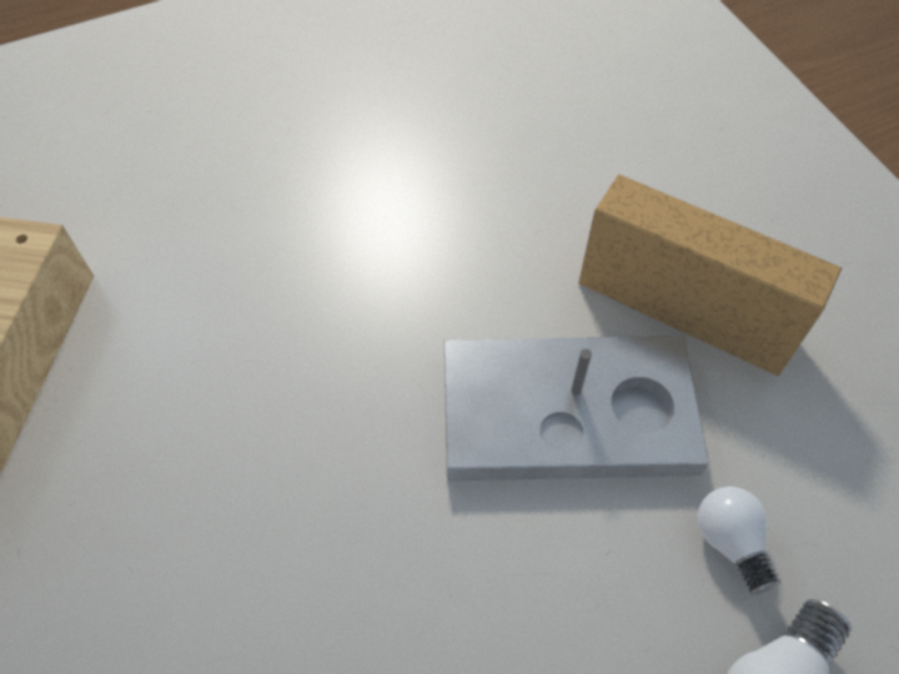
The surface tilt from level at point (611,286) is 90 degrees.
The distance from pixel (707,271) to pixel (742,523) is 3.8 inches.
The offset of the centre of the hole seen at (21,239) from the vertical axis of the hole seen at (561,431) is 9.2 inches.
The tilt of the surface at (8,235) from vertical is 90 degrees.
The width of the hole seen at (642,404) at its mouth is 1.0 inches.
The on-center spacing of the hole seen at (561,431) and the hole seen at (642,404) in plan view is 1.4 inches.
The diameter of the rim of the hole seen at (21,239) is 0.2 inches.
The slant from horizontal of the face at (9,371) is 90 degrees.
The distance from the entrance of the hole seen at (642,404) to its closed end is 0.4 inches.
